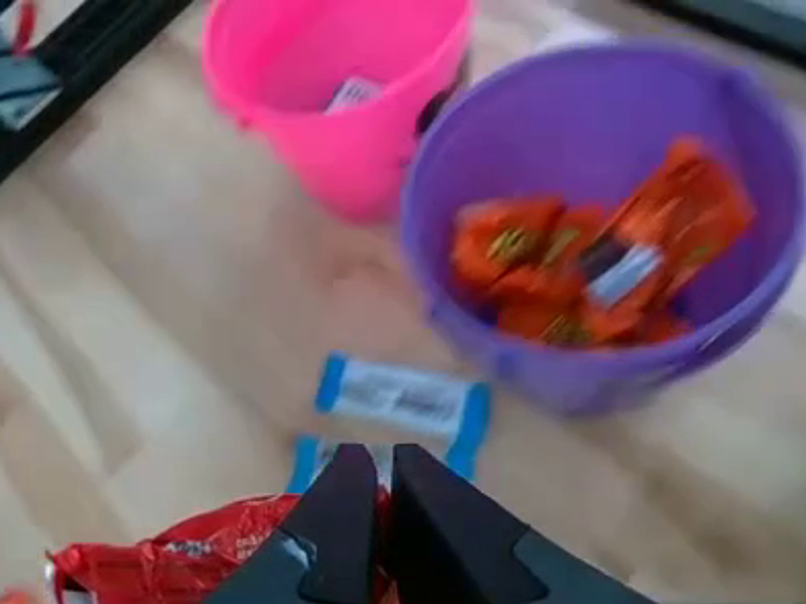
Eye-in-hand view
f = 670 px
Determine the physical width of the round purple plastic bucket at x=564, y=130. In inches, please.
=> 5.7 in.
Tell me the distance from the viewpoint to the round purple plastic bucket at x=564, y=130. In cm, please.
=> 31.0 cm.
